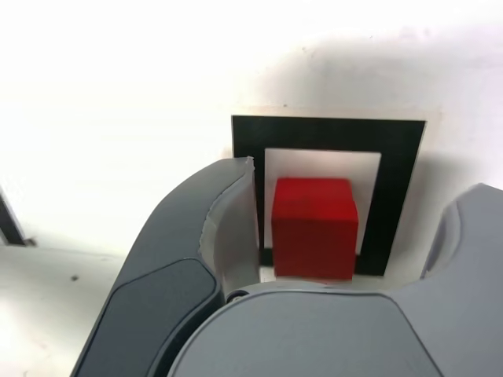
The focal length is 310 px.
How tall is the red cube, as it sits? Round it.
4 cm.
